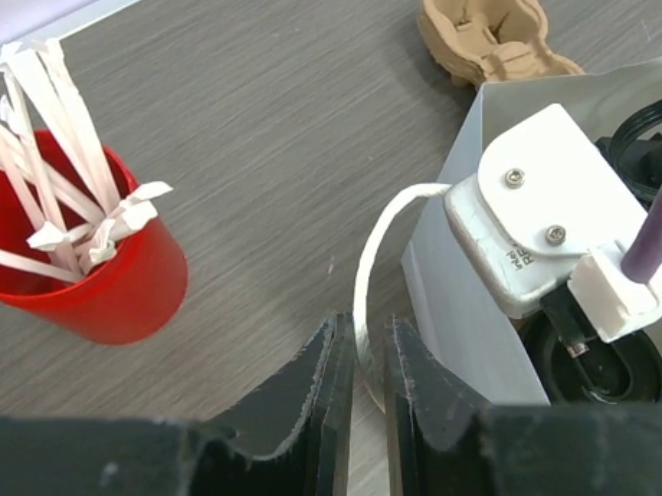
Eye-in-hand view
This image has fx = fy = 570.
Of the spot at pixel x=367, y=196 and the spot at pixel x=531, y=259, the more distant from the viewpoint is the spot at pixel x=367, y=196.
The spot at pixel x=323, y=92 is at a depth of 0.541 meters.
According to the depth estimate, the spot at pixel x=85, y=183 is 0.363 meters from the camera.
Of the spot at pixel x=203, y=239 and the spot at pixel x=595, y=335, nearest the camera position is the spot at pixel x=595, y=335.
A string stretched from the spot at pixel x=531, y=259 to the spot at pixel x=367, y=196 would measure 0.360 meters.
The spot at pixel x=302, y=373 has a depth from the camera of 0.099 meters.
